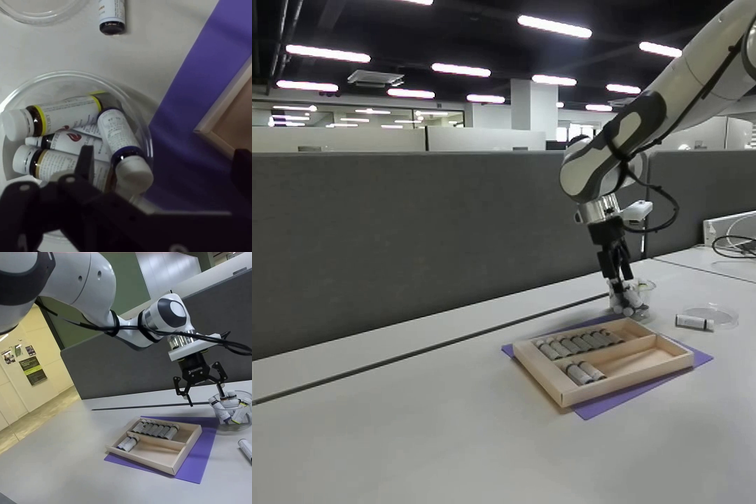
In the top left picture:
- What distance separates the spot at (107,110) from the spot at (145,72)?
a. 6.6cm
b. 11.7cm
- a.
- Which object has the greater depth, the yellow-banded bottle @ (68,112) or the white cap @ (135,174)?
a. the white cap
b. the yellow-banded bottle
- b.
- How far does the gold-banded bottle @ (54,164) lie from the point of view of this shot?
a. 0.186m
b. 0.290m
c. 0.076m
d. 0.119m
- a.
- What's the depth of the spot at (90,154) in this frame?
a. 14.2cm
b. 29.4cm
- a.
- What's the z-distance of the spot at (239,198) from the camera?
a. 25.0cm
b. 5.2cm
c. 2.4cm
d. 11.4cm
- a.
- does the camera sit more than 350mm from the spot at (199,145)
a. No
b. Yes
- a.
